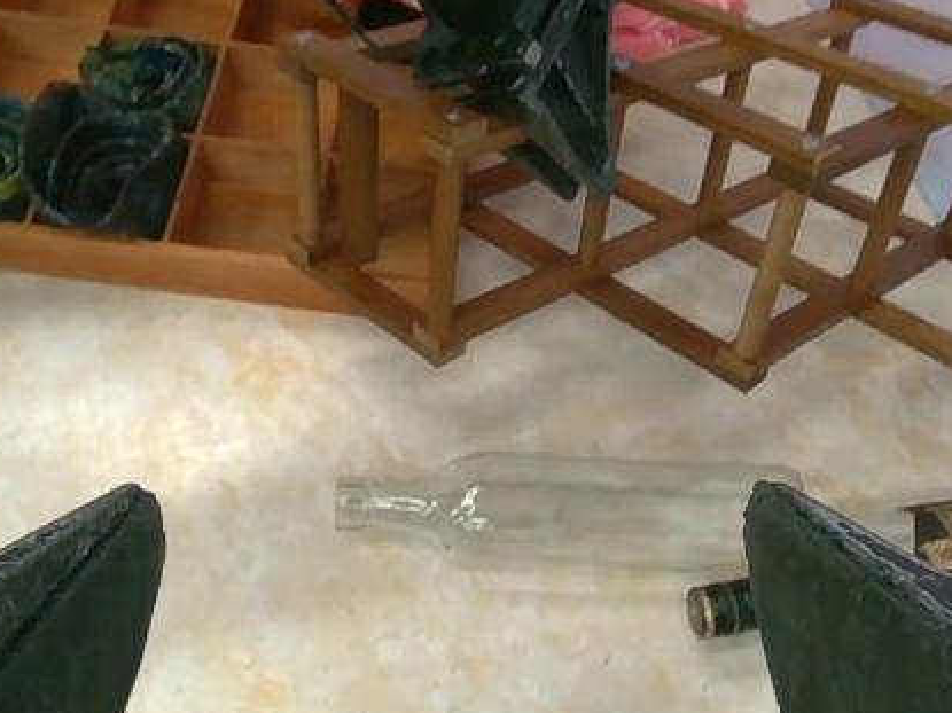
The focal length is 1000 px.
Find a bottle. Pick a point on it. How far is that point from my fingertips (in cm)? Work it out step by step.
Where the fingertips would meet: pixel (453, 506), depth ≈ 14.9 cm
Bottle: pixel (604, 512), depth ≈ 59.1 cm
Forward = object depth - fingertip depth = 59.1 - 14.9 = 44.2 cm
Right of the fingertips ≈ 7.8 cm
Down from the fingertips ≈ 6.5 cm
Straight-line distance = √(forward² + right² + down²) = √(44.2² + 7.8² + 6.5²) = 45.4 cm
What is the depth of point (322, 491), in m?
0.581
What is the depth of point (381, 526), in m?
0.575
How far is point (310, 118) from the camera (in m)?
0.502
